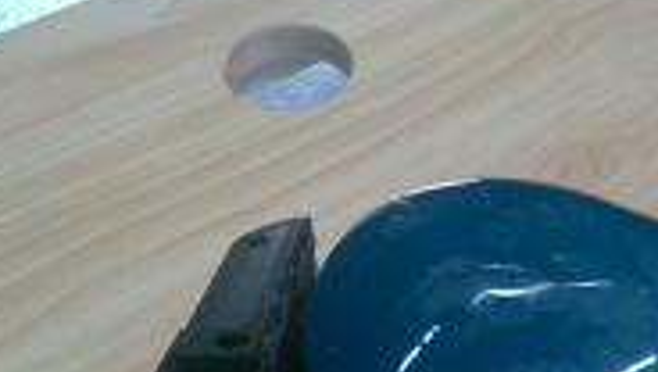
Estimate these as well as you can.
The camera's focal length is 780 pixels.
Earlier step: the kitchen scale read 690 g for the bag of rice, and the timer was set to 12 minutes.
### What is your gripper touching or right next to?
A shiny, rounded blue object.

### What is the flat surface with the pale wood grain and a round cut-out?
A wooden tabletop or board.

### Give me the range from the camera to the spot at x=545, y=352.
~7.0 centimetres

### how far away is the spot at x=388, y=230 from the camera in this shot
~8.2 centimetres

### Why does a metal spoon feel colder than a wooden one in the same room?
Metal conducts heat away from your hand faster than wood does.

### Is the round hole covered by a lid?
No, it's open.

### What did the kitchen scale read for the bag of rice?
The scale read 690 g for the bag of rice.

